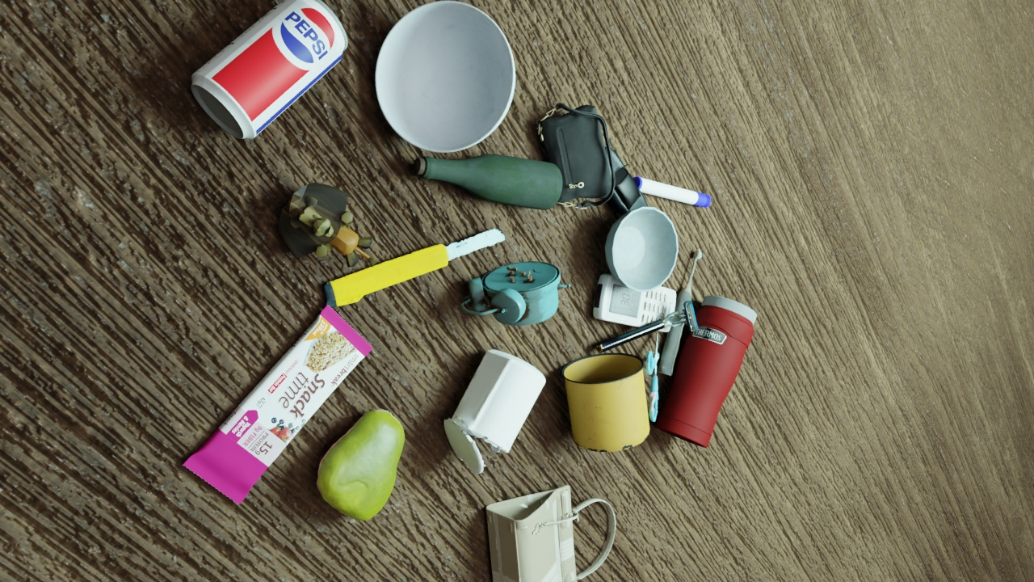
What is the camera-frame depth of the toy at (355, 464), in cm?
76.0
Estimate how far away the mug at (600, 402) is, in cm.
92.3
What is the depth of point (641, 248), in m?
0.918
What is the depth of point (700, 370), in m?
1.000
